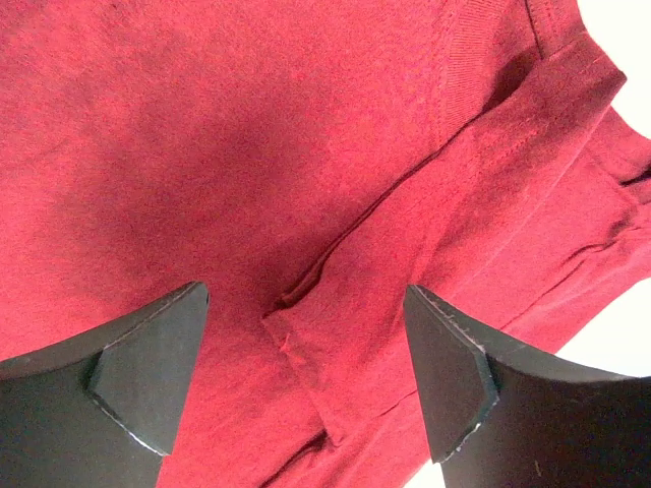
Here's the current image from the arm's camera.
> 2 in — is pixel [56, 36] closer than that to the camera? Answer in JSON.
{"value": false}
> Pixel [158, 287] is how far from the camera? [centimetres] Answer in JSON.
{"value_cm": 15.7}
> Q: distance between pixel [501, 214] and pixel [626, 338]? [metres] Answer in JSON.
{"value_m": 0.241}
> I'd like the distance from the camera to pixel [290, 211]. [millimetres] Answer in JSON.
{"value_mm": 163}
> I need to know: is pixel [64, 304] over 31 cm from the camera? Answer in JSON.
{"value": false}
